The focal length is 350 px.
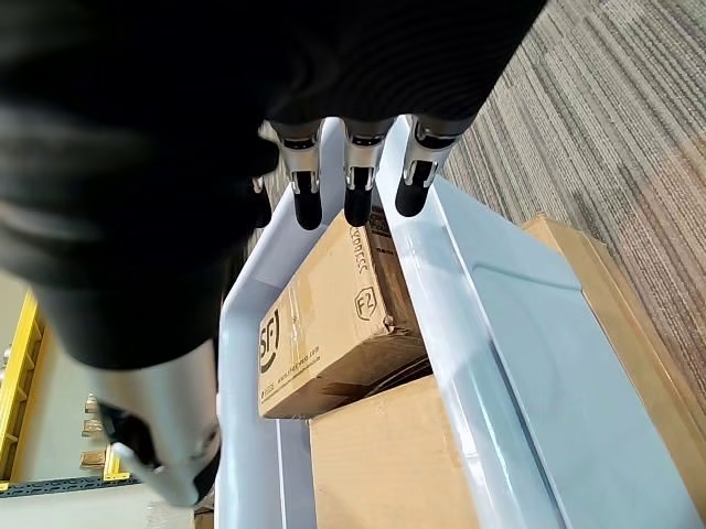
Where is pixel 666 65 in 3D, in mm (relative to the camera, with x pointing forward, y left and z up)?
(449, -435, 284)

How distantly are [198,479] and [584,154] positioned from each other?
64.3cm

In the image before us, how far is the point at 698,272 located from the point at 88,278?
1.867 ft

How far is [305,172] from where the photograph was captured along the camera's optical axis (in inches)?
5.60

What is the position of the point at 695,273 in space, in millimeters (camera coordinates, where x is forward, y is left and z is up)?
(399, -414, 8)

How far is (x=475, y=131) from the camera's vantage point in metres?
0.705

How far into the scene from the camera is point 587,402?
8.26 inches

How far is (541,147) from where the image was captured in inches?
22.92

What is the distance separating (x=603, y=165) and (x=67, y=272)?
0.637 m

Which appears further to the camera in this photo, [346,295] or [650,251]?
[650,251]

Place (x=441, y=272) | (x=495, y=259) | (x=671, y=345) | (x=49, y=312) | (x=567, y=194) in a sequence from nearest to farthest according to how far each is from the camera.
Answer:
(x=49, y=312) → (x=441, y=272) → (x=495, y=259) → (x=671, y=345) → (x=567, y=194)

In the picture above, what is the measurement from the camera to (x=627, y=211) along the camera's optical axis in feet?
1.536

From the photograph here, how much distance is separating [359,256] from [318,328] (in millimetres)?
85

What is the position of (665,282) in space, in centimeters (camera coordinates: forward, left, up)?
(42.1, -39.9, -0.2)

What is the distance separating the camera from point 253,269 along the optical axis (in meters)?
0.448

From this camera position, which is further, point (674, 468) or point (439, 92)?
point (674, 468)

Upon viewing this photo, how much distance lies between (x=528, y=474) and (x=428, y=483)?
114 millimetres

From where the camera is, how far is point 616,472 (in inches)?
7.38

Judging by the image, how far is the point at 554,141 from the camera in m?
0.563

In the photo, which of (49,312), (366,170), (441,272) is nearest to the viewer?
(49,312)

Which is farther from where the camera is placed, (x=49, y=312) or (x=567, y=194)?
(x=567, y=194)

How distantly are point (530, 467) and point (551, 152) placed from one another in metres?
0.578

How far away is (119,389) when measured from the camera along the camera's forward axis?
0.203 ft
